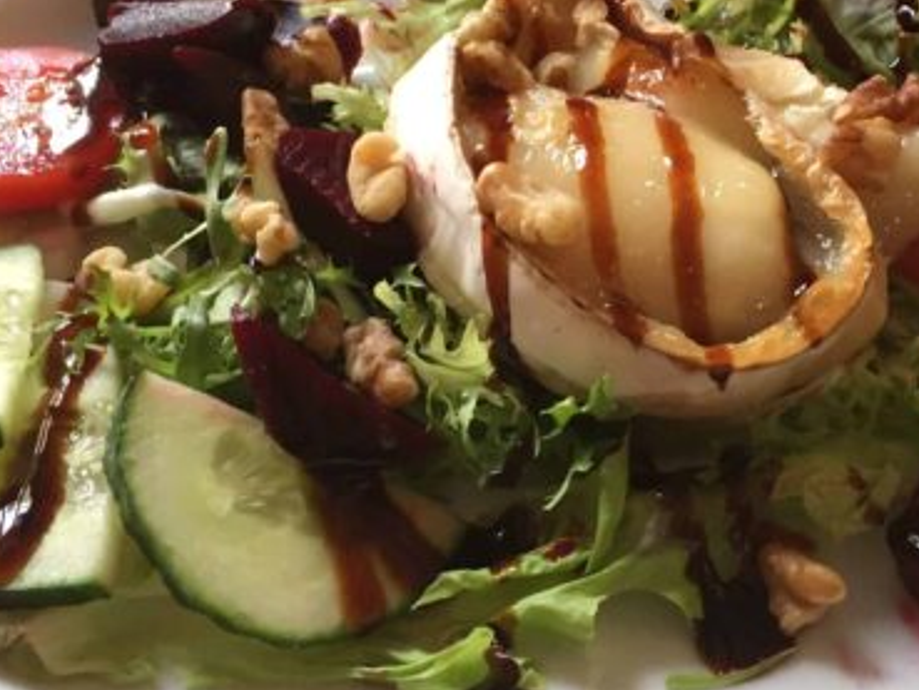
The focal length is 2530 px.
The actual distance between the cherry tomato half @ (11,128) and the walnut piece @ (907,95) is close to 149 millimeters.
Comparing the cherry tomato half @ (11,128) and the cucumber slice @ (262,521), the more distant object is the cherry tomato half.
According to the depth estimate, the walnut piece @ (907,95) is 405 millimeters from the camera.
